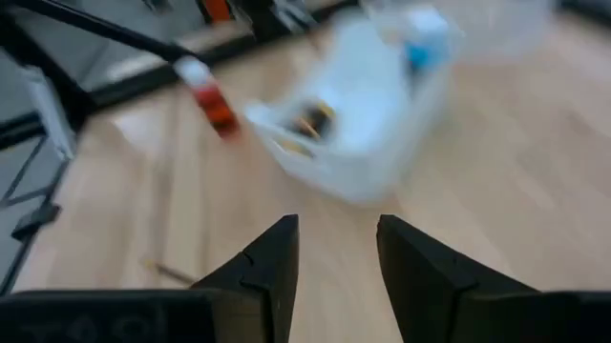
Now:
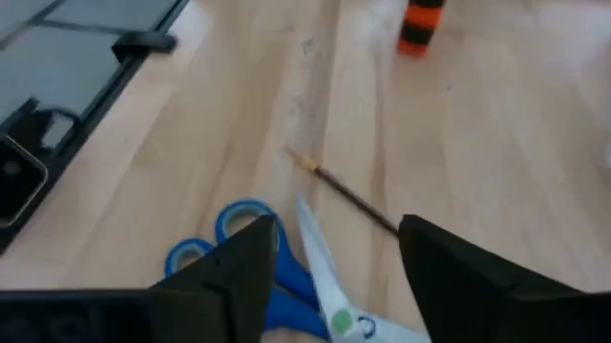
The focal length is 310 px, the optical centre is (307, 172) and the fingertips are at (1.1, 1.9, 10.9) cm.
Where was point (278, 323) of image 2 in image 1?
out of view
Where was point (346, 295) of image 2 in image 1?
out of view
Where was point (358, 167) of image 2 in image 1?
[190, 247]
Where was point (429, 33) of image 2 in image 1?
[230, 121]
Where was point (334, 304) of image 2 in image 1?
out of view
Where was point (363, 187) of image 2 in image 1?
[193, 261]
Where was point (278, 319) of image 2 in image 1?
out of view
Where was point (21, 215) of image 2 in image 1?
out of view
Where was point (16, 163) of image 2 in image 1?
out of view
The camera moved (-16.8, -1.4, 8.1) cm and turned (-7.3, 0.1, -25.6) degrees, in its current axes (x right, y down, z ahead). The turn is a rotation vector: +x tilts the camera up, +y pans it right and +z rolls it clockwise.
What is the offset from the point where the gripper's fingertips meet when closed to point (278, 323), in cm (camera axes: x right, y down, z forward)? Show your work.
Same point in image 1: out of view, so can't triangulate
Depth ≈ 15.8 cm
Right of the camera = (x − centre x) × depth / focal length = (278 − 307) × 15.8 / 310 = -1.5 cm
Down from the camera = (y − centre y) × depth / focal length = (323 − 172) × 15.8 / 310 = 7.7 cm
From the fingertips = (right, down, depth) − fingertips = (-1.5, 7.7, 15.8) − (1.1, 1.9, 10.9) = (-2.6, 5.8, 4.9) cm
Would closing now pinch that exact spot? no
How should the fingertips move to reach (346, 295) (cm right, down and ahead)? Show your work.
Same point in image 1: out of view, so can't triangulate
Depth ≈ 16.7 cm
Right of the camera = (x − centre x) × depth / focal length = (346 − 307) × 16.7 / 310 = 2.1 cm
Down from the camera = (y − centre y) × depth / focal length = (295 − 172) × 16.7 / 310 = 6.6 cm
From the fingertips = (right, down, depth) − fingertips = (2.1, 6.6, 16.7) − (1.1, 1.9, 10.9) = (1.0, 4.7, 5.8) cm
Would closing now pinch that exact spot? no
